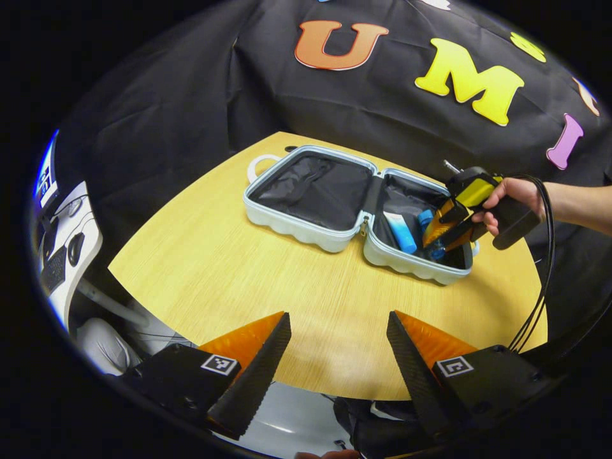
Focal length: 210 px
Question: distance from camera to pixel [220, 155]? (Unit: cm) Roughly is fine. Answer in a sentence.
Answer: The estimated depth of pixel [220, 155] from the camera is 81 centimeters.

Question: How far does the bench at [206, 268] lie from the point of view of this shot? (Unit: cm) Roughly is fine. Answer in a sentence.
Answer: The z-distance from the camera to the bench at [206, 268] is 31 centimeters.

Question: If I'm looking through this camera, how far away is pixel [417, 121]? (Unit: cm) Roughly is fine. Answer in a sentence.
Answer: Pixel [417, 121] is at a depth of 51 centimeters.

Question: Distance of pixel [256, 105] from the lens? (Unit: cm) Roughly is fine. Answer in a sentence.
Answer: The camera is separated from pixel [256, 105] by 68 centimeters.

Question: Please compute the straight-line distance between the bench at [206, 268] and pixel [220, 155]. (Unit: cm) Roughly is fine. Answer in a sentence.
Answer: distance from the bench at [206, 268] to pixel [220, 155] is roughly 70 centimeters

